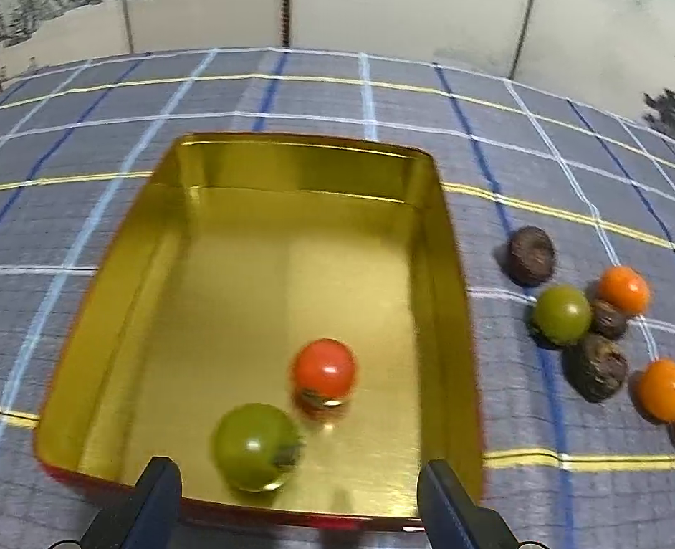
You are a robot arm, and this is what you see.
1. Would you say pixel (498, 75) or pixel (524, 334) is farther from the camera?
That's pixel (498, 75).
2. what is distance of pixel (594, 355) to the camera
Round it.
22 centimeters.
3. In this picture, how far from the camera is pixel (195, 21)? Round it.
Pixel (195, 21) sits about 89 centimeters away.
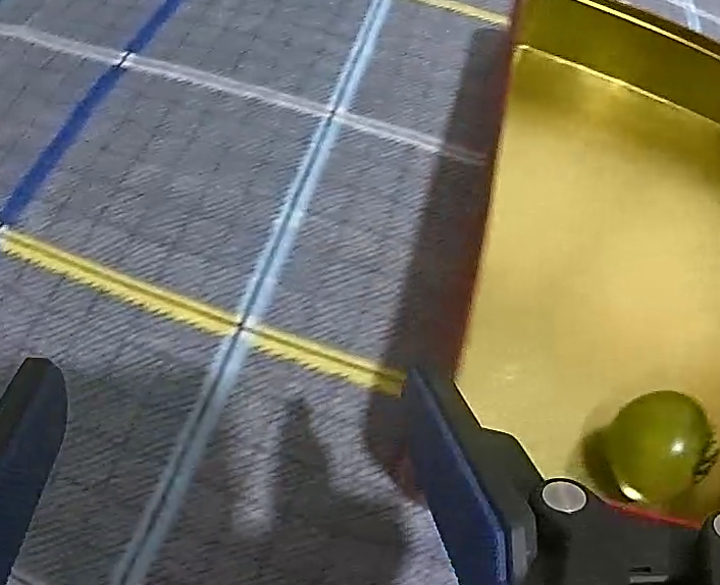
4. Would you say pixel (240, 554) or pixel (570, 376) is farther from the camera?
That's pixel (570, 376).
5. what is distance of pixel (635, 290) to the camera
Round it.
24 centimeters.
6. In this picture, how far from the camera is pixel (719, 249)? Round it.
Pixel (719, 249) sits about 26 centimeters away.
